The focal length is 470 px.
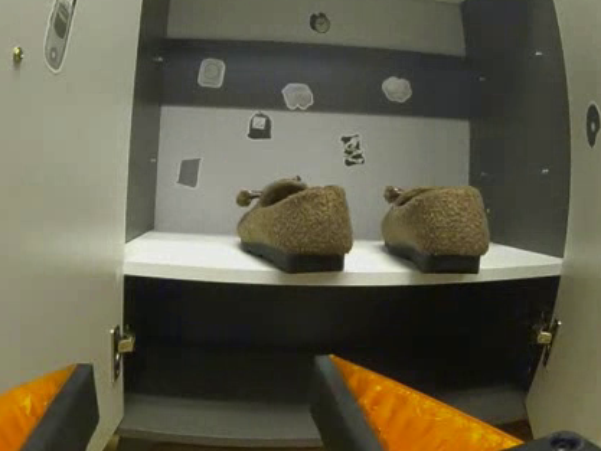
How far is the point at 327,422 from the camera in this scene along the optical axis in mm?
139

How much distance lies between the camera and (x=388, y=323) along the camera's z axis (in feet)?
2.539

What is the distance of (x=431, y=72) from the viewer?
707mm

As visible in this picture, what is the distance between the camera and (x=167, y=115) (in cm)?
65.0

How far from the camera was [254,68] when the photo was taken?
0.656m

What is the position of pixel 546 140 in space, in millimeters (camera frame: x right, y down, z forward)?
(318, -105, 518)

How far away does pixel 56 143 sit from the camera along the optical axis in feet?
0.806

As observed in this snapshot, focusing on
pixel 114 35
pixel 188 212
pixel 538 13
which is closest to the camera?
pixel 114 35

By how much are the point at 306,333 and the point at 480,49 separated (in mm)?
594

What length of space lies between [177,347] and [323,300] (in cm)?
24.7

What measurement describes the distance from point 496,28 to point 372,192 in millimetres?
354

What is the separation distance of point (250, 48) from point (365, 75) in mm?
188

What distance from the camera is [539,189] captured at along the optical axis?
53.8cm

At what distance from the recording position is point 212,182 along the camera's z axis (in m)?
0.679

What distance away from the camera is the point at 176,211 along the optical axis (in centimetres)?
67.8

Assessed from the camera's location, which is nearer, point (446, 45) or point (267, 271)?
point (267, 271)

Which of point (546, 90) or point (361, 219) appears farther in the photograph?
point (361, 219)

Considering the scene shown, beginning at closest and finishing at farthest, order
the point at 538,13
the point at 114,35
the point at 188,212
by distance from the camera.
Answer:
the point at 114,35, the point at 538,13, the point at 188,212

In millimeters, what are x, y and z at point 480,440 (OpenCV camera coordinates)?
(51, 66, 105)

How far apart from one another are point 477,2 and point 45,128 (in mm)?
702

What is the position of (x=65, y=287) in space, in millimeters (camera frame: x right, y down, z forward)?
(-156, 53, 284)

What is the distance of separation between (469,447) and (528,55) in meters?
0.603

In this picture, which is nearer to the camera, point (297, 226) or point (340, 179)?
point (297, 226)
